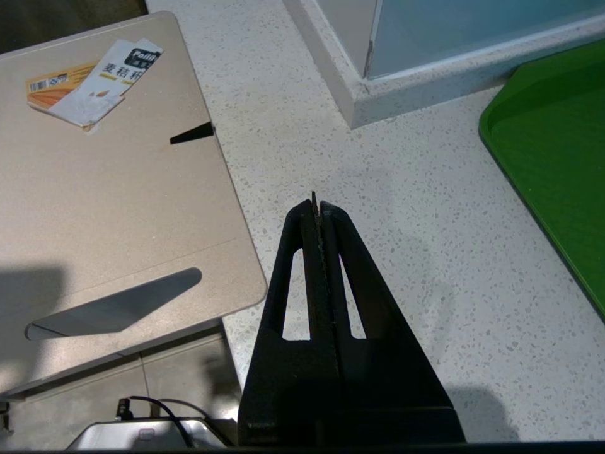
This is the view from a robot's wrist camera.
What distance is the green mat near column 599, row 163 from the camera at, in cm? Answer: 40 cm
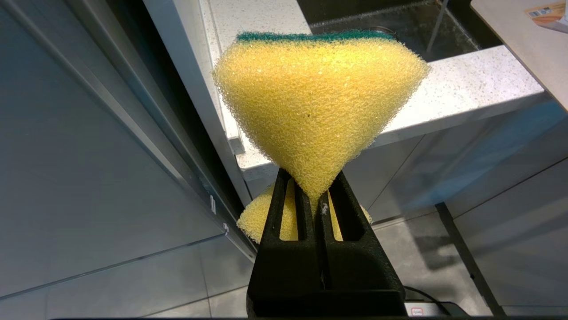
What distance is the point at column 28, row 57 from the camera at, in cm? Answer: 15 cm
